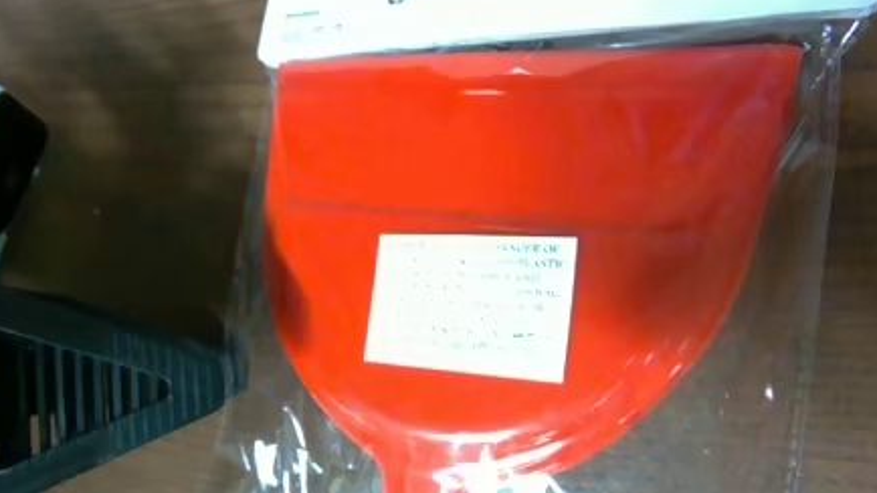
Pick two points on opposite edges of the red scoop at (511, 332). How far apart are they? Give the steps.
Actual span ≈ 12.9 cm
Edges: (281, 339), (717, 327)
Apparent span = √((717 - 281)² + (339 - 327)²) = 436 px
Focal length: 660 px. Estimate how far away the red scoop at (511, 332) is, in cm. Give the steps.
Distance = focal length · actual span / apparent span = 660 · 12.9 / 436 = 19.5 cm
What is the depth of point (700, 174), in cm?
16.9
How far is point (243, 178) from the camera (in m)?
0.264
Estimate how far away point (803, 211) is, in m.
0.176
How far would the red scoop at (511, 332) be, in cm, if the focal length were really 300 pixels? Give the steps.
Distance = focal length · actual span / apparent span = 300 · 12.9 / 436 = 8.9 cm
